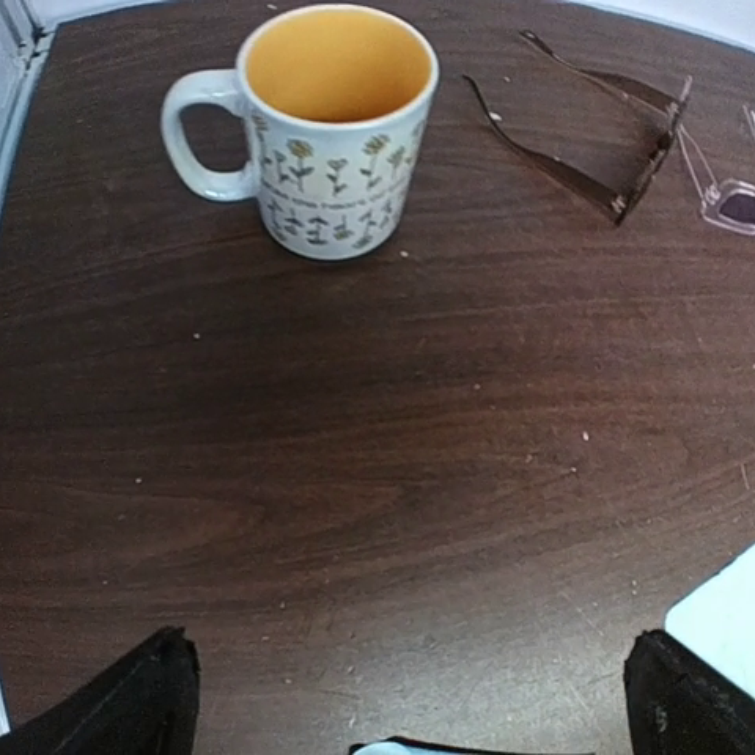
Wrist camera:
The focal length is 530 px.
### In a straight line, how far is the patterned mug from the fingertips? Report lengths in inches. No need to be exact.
11in

